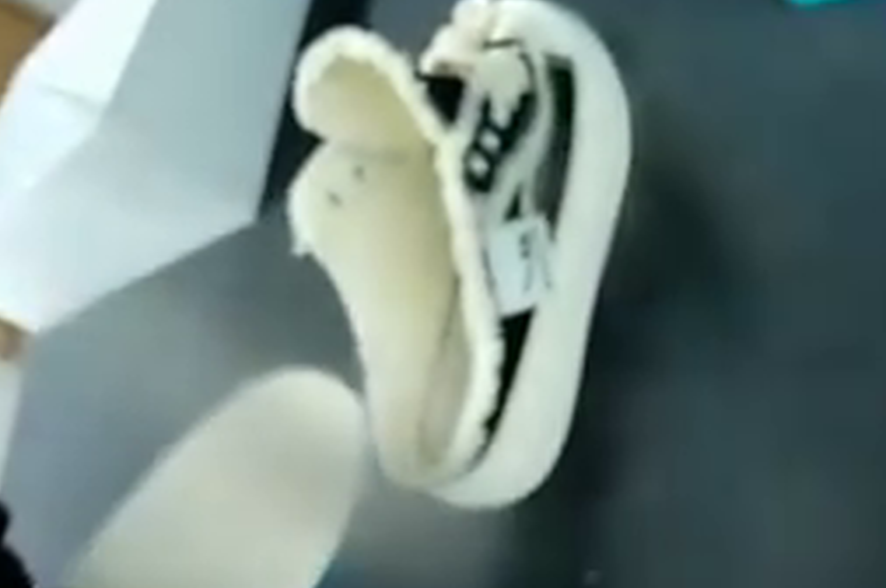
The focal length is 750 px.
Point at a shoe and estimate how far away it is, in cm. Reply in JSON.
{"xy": [453, 204], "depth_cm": 25.9}
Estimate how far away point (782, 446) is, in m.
0.253
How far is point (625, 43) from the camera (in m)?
0.365
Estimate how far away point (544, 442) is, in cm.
29.7
